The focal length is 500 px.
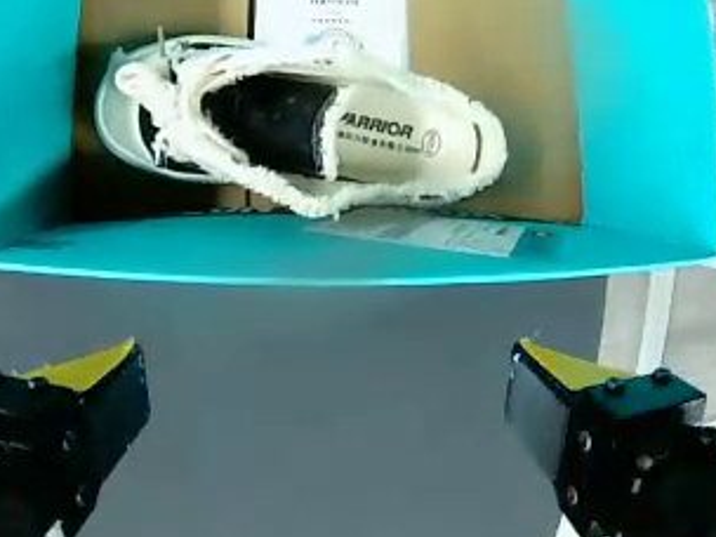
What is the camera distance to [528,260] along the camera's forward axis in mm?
215

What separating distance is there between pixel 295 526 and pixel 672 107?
1.399 ft

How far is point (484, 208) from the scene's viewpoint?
346mm

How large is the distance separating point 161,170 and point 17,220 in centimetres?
9.9

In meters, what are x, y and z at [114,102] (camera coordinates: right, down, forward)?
(-0.149, -0.097, 0.264)

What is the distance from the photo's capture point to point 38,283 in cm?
34.3

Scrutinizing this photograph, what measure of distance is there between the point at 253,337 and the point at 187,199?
0.367 ft

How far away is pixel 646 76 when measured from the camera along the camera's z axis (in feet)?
0.821

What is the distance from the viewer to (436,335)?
36.7cm

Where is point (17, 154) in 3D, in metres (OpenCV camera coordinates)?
(-0.207, -0.061, 0.245)

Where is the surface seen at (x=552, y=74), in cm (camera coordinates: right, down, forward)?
(14.8, -13.9, 33.0)

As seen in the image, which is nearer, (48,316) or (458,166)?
(458,166)

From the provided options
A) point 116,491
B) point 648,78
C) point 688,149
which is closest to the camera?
point 688,149

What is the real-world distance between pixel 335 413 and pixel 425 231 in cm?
17.8

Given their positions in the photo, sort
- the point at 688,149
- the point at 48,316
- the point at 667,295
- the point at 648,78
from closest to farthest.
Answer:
the point at 688,149 → the point at 648,78 → the point at 48,316 → the point at 667,295

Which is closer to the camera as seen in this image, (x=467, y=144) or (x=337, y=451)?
(x=467, y=144)

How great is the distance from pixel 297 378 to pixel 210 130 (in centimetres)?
20.0

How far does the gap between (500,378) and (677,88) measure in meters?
0.248

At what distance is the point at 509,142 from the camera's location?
0.338 metres

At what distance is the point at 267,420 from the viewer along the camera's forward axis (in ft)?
1.227

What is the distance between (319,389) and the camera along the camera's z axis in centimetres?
37.1

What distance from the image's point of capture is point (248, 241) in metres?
0.248

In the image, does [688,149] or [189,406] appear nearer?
[688,149]
